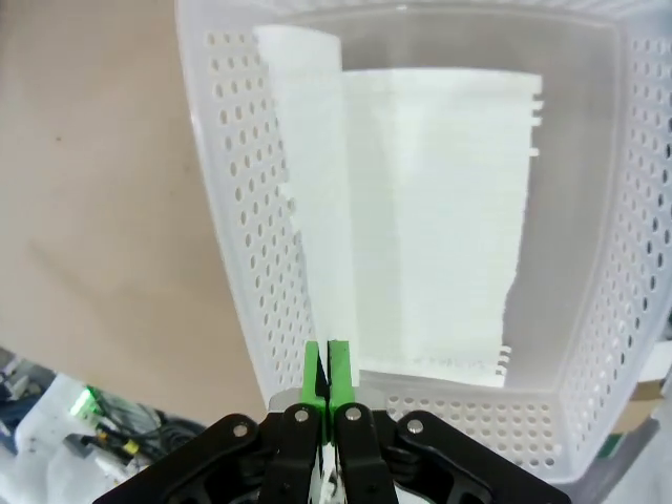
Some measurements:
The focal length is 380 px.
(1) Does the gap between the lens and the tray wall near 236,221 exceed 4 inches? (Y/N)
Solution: Y.
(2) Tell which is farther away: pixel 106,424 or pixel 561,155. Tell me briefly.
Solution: My answer is pixel 106,424.
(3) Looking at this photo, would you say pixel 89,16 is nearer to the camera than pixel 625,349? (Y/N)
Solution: N.
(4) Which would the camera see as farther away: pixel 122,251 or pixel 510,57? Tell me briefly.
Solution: Farther: pixel 122,251
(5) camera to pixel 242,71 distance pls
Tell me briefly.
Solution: I'd say 6.3 inches.
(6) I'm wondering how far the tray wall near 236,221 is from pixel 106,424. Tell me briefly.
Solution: It's about 35.6 inches.
